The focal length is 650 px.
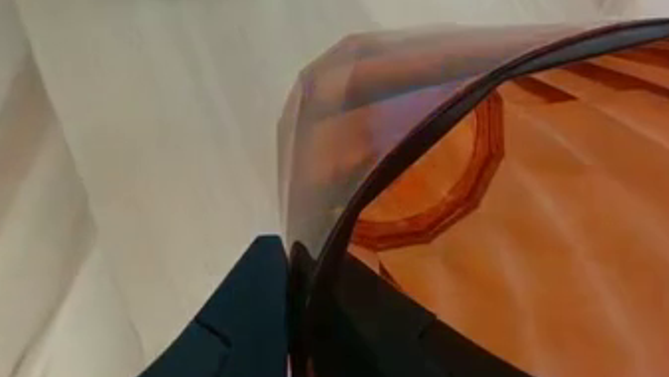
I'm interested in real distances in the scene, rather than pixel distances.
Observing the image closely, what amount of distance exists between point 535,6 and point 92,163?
174 mm

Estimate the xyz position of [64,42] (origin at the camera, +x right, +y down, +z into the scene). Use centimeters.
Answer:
(-10.9, -5.9, 24.7)

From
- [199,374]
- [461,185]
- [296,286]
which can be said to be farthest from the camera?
[461,185]

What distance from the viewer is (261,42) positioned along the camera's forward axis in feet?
0.799

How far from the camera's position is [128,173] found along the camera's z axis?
0.236m

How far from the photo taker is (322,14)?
244mm

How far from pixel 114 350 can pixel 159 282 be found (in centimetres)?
5.6

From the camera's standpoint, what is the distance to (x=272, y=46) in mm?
243

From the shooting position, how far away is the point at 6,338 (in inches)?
10.41

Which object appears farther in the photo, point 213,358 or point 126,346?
point 126,346

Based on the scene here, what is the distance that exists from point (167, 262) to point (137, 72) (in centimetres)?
7.5

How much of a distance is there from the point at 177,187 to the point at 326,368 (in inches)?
6.23

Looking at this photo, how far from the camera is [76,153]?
23.9 centimetres

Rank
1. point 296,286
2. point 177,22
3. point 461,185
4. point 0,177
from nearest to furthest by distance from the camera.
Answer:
point 296,286 < point 461,185 < point 177,22 < point 0,177

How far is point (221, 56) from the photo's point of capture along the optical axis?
243 millimetres

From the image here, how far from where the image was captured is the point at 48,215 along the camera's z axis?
27.4 centimetres

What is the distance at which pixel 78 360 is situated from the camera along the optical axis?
0.858 ft

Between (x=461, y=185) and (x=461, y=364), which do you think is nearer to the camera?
(x=461, y=364)

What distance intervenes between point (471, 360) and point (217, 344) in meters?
0.027

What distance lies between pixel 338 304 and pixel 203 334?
0.020 meters

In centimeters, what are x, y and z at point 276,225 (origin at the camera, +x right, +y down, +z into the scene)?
(-2.1, 1.3, 23.0)

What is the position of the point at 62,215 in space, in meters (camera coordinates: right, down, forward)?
(-0.121, 0.012, 0.274)
